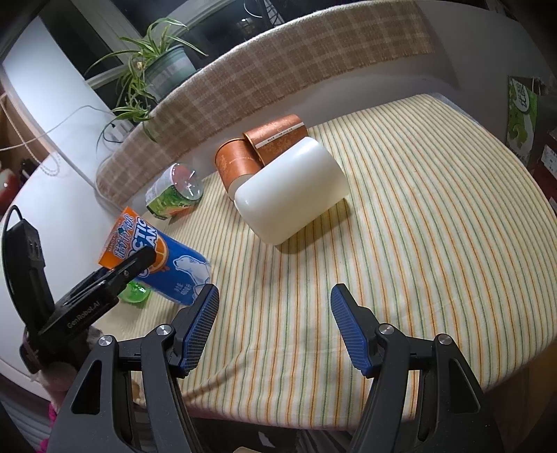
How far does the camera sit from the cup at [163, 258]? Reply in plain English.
About 18.6 cm.
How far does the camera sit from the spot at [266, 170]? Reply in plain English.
About 19.5 cm.
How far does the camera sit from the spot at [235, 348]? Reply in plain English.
About 18.1 cm.
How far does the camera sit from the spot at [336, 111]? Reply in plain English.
About 35.9 cm.
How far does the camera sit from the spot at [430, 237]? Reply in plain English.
About 14.8 cm.
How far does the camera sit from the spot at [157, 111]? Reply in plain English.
About 35.3 cm.
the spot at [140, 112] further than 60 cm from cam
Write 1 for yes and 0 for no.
0
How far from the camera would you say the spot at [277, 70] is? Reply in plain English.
The depth is 30.2 cm.
